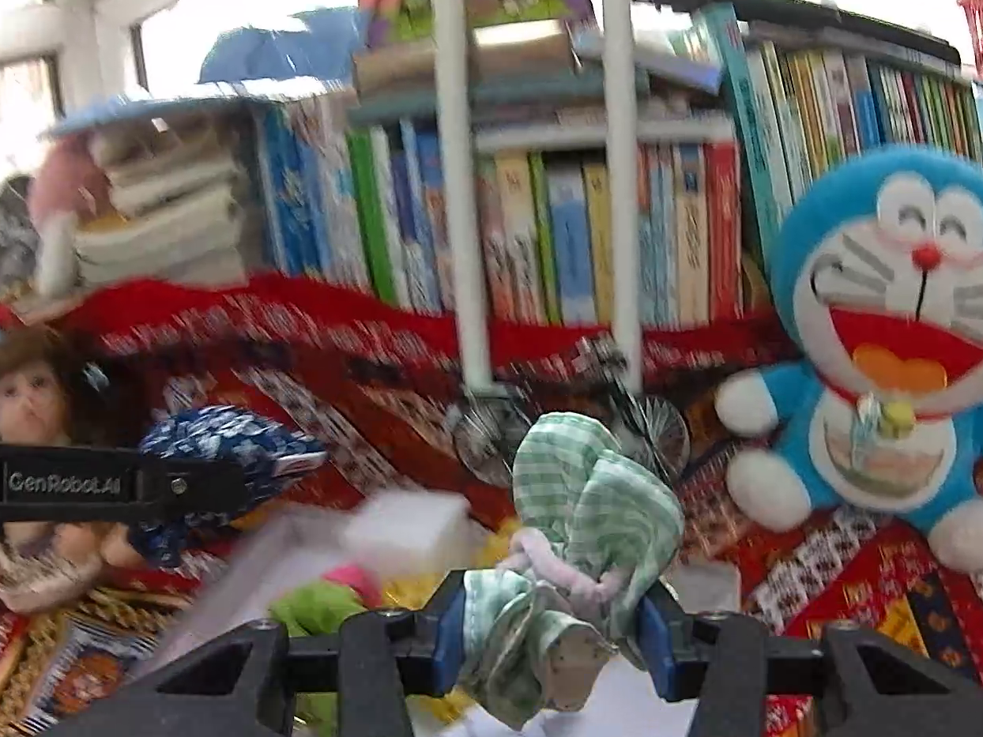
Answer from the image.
1. If the box drawn around the green checked pouch is expanded until it covers the blue cat plush too, which vertical edge of the box stays where it was, the right or left one?
left
2. Suppose a radar at the camera lens pinged once. Would the echo off the green checked pouch arrive before the echo off the blue cat plush?
yes
3. If depth keying removed only the more distant of the blue cat plush and the green checked pouch, would the green checked pouch disappear from the picture?
no
4. If you scatter-plot the objects' pixel coordinates on matplotlib's default y-up axes without inverting them, which of the green checked pouch or the blue cat plush is plotted lower?
the blue cat plush
